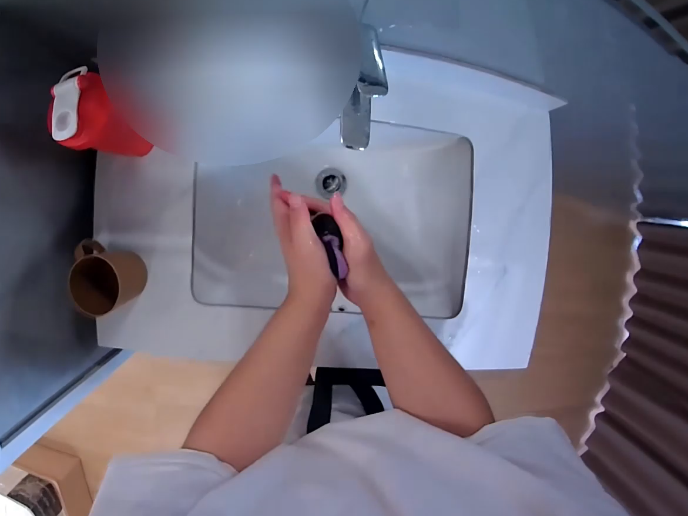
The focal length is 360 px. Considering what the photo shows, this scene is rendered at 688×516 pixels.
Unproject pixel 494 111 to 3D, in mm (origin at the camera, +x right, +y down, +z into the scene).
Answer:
(266, -247, 546)

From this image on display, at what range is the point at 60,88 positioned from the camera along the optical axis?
27.7 centimetres

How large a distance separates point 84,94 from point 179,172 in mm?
220

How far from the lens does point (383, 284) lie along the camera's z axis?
15.87 inches

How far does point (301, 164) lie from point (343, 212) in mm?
318

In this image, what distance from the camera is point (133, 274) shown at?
1.636ft

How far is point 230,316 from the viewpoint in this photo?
554 mm

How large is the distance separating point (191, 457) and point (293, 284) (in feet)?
0.712

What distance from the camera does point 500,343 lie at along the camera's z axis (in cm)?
60.1

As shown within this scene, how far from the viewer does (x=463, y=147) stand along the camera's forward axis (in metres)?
0.563

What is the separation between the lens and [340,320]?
568 millimetres

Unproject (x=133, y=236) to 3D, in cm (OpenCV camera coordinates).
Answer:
(-32.7, -3.9, 50.1)

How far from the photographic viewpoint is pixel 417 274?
0.636 m

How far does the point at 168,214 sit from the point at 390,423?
17.02 inches

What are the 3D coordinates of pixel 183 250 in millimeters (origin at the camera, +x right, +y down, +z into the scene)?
(-243, -14, 515)

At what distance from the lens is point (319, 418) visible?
1.456 ft
